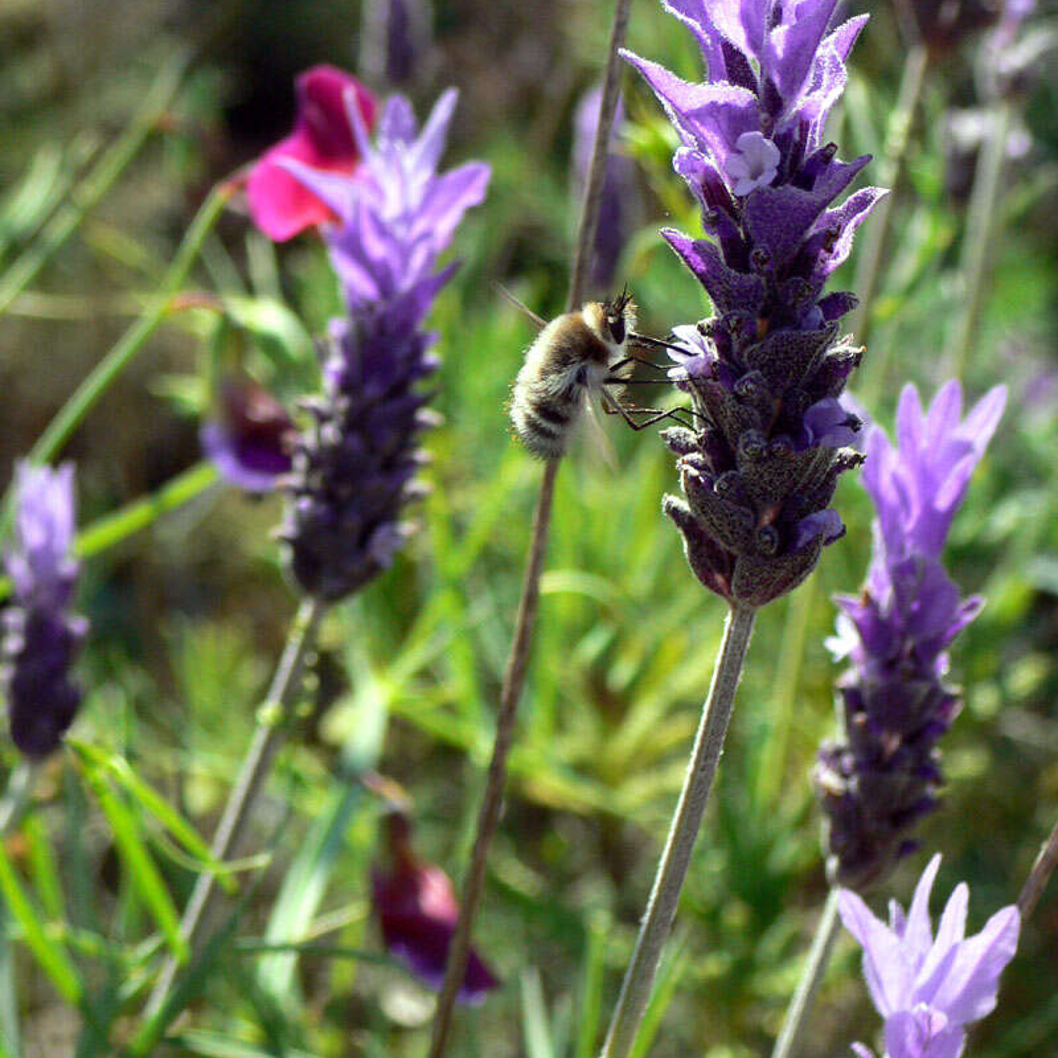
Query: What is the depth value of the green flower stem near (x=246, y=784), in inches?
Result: about 7.1 in
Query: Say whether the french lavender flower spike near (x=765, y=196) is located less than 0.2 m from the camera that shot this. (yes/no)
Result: yes
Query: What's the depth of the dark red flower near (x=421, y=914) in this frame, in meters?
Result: about 0.194 m
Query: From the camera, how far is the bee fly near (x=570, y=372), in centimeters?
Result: about 16.6 cm
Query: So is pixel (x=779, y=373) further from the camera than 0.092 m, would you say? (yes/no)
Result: yes
